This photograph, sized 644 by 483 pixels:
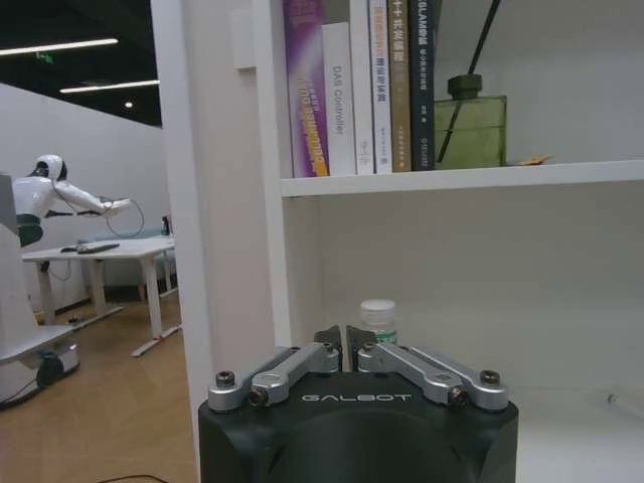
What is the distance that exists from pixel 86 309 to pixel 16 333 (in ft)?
6.058

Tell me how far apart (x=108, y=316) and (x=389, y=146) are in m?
3.887

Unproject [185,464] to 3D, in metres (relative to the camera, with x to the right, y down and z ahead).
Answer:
(-0.560, 0.897, 1.607)

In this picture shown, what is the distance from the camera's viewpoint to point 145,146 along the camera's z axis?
16.610ft

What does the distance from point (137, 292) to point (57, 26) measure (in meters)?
4.150

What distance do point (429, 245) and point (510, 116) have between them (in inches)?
8.88

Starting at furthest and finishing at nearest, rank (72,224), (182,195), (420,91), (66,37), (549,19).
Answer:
(66,37) > (72,224) > (182,195) > (549,19) > (420,91)

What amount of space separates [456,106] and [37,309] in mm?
3871

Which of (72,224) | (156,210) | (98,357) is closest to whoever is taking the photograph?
(98,357)

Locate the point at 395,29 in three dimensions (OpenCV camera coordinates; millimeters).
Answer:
(78, -229, 418)

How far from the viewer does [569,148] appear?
581 mm

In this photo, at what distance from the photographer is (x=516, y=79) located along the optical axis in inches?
22.75

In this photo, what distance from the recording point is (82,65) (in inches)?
235.83

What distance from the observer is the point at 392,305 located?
43.9cm

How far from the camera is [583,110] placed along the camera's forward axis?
1.874 feet

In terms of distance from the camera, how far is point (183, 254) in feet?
2.270

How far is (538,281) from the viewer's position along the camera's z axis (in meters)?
0.610

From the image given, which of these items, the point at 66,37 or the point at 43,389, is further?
the point at 66,37

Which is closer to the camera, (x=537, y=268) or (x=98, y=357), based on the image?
(x=537, y=268)

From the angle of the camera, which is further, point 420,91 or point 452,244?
point 452,244

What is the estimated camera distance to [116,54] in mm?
5951

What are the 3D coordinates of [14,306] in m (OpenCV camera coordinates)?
(-1.687, 0.336, 2.153)

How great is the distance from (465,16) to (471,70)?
5.95 inches
